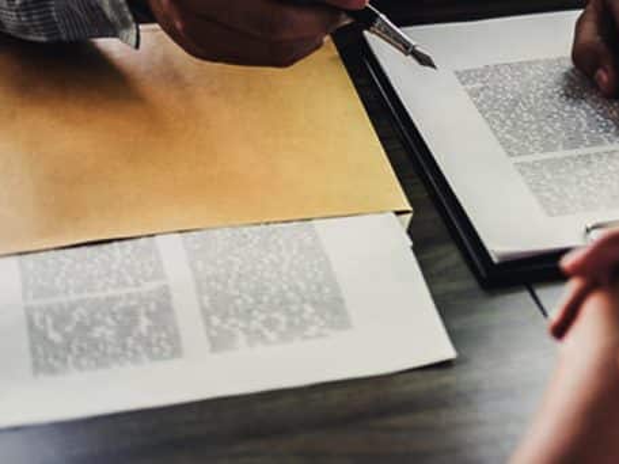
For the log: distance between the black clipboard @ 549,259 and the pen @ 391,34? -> Looks like 0.164 meters.
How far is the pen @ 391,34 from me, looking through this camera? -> 0.976 meters from the camera.
